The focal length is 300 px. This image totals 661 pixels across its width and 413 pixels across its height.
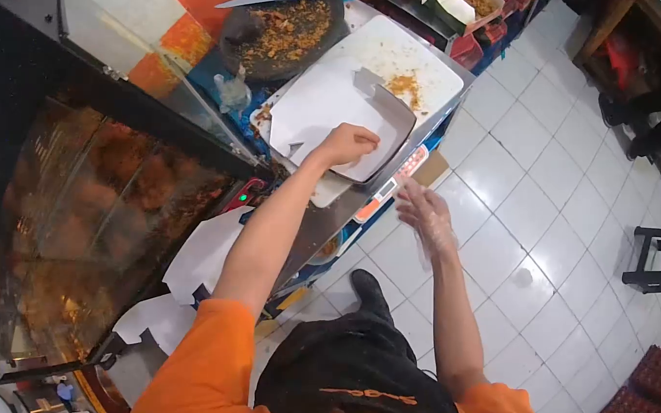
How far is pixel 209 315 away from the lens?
1.001 feet

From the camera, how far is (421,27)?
68.5cm

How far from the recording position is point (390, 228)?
4.827 feet

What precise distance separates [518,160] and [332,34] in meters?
1.236

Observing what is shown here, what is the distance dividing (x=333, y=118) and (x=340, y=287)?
102.6 cm

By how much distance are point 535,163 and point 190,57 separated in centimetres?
167.4

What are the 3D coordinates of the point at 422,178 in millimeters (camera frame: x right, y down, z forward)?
(345, -100, 1081)

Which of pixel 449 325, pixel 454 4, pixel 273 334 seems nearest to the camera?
pixel 449 325

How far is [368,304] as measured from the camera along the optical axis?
1.406 meters

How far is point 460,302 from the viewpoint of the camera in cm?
46.9

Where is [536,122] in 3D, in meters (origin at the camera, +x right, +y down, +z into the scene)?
(1.167, -0.439, 1.333)

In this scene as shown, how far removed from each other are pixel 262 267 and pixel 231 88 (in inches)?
20.45

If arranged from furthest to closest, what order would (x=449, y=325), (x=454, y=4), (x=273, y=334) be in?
(x=273, y=334) → (x=454, y=4) → (x=449, y=325)

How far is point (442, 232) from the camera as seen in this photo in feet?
1.609

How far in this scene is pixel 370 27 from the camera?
2.193ft

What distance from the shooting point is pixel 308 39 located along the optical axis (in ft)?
2.133

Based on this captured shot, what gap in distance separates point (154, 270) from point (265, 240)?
0.360 meters

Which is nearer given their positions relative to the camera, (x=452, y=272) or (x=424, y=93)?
(x=452, y=272)

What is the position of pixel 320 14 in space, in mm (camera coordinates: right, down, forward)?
(-25, -489, 648)

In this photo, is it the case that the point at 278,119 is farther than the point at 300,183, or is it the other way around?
the point at 278,119

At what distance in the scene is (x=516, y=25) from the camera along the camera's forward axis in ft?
4.017

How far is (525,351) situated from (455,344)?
137.4 centimetres

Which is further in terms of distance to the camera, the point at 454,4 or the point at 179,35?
the point at 179,35
